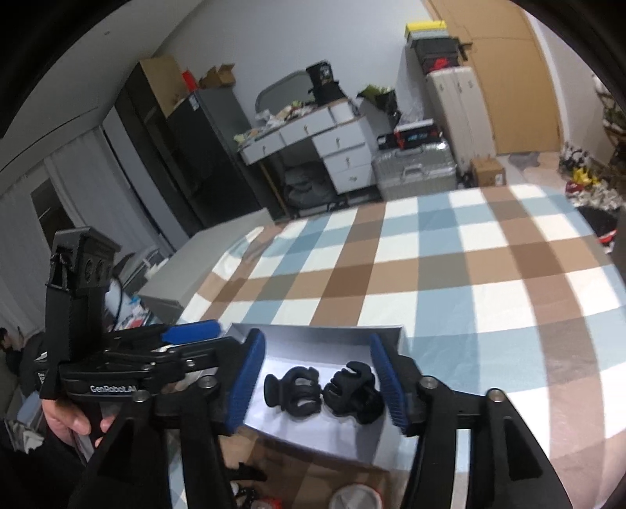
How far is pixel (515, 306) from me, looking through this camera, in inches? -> 7.0 inches
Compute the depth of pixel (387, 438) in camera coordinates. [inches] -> 4.5 inches
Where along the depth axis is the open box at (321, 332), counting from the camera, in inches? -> 7.7 inches
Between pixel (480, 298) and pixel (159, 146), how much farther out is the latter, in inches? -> 65.3 inches
